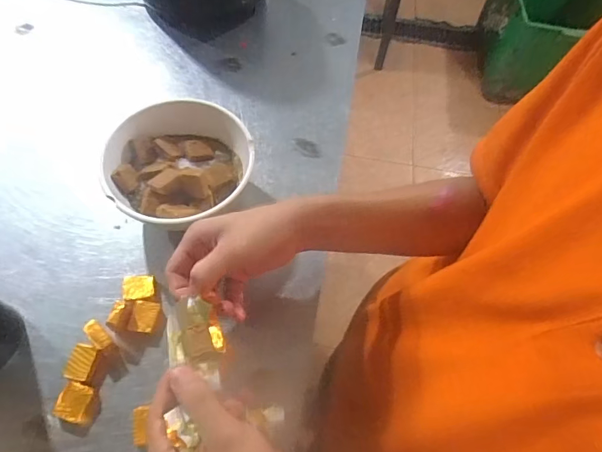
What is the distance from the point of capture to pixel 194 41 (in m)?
0.605

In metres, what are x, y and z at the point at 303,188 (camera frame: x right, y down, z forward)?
(0.002, -0.044, 0.494)

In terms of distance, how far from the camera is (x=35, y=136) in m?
0.542

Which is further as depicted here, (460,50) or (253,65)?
(460,50)

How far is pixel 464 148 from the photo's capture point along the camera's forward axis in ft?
6.147

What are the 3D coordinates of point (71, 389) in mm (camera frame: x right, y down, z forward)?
(-203, 144, 372)

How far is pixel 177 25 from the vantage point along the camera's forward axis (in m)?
0.604

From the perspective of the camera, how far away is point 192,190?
1.414 ft

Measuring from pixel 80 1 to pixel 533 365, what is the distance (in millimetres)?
732

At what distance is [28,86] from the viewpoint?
1.861ft

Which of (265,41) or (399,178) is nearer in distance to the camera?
(265,41)

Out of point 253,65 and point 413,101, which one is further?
point 413,101

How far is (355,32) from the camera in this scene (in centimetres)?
63.1

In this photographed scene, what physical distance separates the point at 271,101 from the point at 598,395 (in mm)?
465

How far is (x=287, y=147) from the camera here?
52.4 cm

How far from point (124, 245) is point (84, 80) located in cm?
28.6

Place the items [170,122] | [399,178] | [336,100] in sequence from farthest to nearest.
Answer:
[399,178] > [336,100] > [170,122]

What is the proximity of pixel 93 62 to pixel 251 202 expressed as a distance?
0.338m

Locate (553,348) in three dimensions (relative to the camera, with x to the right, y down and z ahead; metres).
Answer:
(0.140, 0.068, 0.234)

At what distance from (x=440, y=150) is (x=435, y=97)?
13.01 inches

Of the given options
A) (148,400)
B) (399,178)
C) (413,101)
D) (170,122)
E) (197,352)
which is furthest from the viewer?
(413,101)

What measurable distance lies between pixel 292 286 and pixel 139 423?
185mm

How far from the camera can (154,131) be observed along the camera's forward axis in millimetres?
468
